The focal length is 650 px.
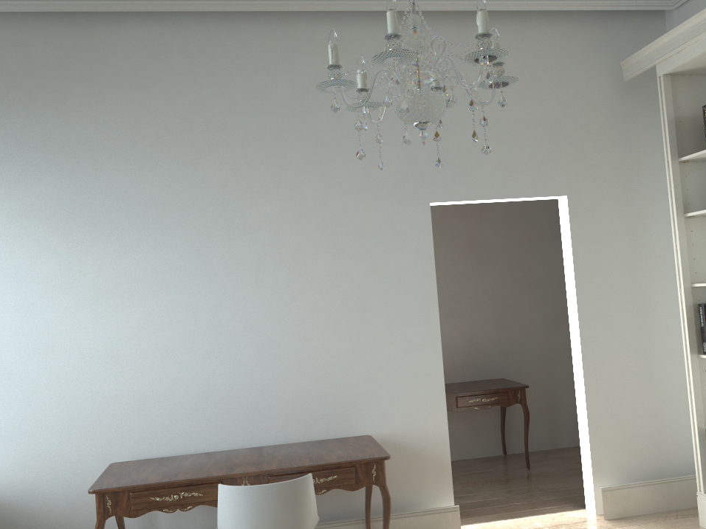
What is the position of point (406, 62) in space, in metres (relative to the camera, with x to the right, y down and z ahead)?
(0.15, -0.56, 1.81)

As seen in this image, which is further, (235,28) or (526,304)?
(526,304)

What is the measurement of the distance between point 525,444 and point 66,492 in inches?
132

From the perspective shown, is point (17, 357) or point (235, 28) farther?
point (235, 28)

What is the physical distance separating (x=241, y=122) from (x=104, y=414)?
1835 mm

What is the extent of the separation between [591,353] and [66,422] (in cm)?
314

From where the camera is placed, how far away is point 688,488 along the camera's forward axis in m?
4.08

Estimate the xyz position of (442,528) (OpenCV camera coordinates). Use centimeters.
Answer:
(52, 154, 381)

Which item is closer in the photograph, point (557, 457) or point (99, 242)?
point (99, 242)

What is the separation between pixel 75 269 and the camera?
365 centimetres

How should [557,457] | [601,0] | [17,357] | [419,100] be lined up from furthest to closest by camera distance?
[557,457] > [601,0] > [17,357] > [419,100]

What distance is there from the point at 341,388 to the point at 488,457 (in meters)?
2.34

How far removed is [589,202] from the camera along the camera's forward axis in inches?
165

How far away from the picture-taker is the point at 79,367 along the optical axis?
3.62 meters

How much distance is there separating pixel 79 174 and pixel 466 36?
248 centimetres

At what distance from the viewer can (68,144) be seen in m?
3.69

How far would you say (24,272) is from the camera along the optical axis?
3.61m

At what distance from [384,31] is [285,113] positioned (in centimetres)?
81

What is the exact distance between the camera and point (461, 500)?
4535mm

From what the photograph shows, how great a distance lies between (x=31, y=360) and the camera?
3584 mm

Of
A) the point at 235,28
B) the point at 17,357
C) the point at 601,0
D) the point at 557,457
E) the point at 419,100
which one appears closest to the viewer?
the point at 419,100

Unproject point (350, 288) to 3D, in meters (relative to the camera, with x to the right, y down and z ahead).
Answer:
(-0.02, 0.14, 3.90)

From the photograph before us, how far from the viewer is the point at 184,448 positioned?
3691 mm
